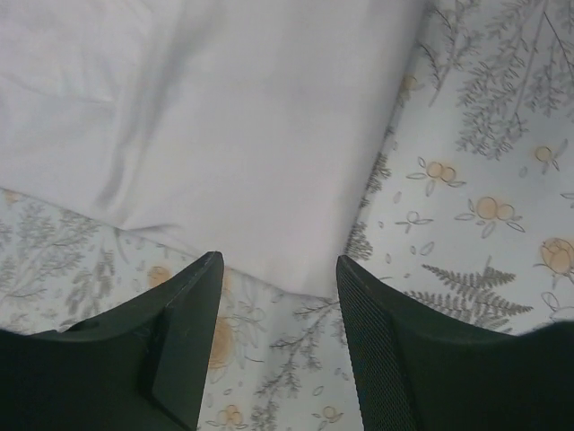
What's the range from the camera to the surface at x=29, y=292? -> About 11.2 inches.
Find the depth of the surface at x=225, y=70. -> About 10.1 inches.
How far away does the surface at x=193, y=109 sit from the point where this was shot? -> About 10.2 inches.
The surface at x=174, y=13 — depth? -> About 10.7 inches.
